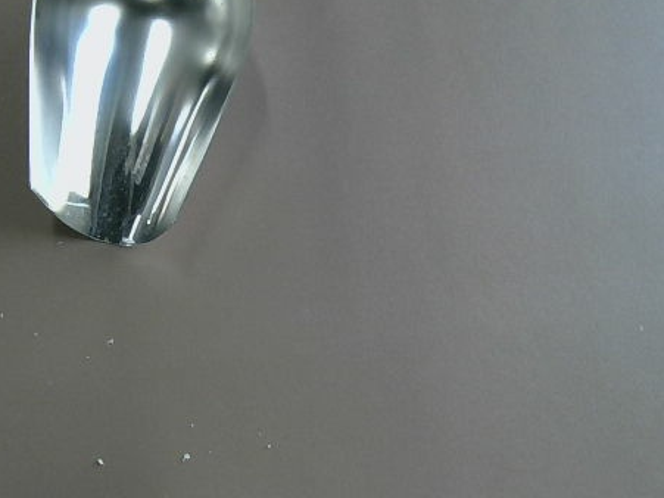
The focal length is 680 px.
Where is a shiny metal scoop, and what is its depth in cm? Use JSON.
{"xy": [139, 47], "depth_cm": 31.4}
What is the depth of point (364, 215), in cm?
32.8
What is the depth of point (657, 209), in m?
0.330
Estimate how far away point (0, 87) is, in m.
0.334
